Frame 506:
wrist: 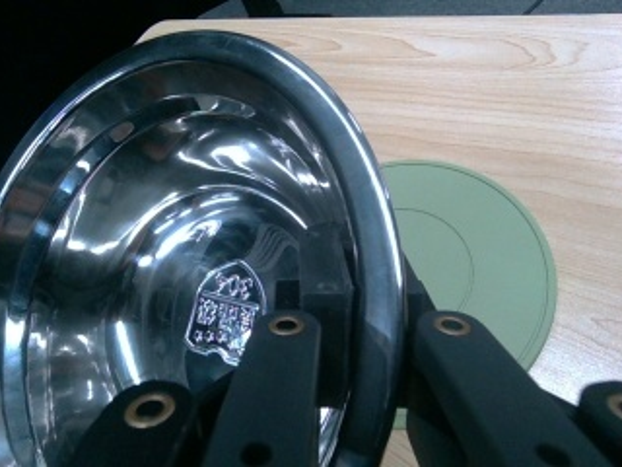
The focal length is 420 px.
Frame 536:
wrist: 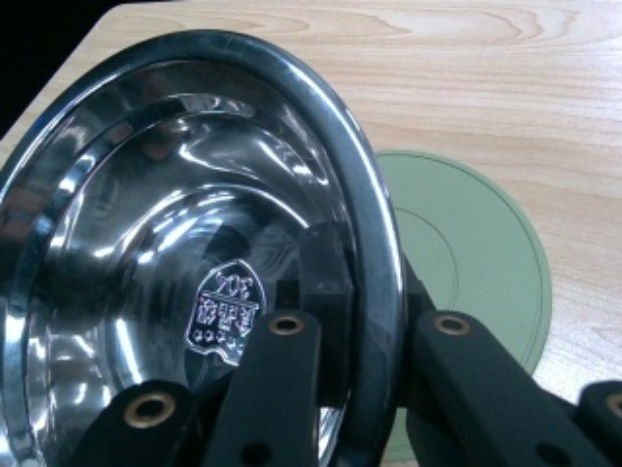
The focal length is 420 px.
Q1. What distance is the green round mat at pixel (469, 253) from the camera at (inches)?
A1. 7.9 inches

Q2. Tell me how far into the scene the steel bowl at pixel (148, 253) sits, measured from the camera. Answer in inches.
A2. 6.9 inches

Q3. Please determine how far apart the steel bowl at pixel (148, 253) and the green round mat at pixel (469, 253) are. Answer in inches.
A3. 5.7 inches

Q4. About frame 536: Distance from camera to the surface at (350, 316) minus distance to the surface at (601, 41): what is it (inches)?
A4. -6.2 inches

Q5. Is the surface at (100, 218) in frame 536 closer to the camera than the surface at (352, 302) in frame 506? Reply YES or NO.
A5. NO

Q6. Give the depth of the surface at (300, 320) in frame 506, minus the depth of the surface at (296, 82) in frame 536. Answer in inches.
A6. -0.9 inches

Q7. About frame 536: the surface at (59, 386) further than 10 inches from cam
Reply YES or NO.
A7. NO

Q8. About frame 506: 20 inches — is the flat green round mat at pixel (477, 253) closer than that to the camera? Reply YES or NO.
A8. YES

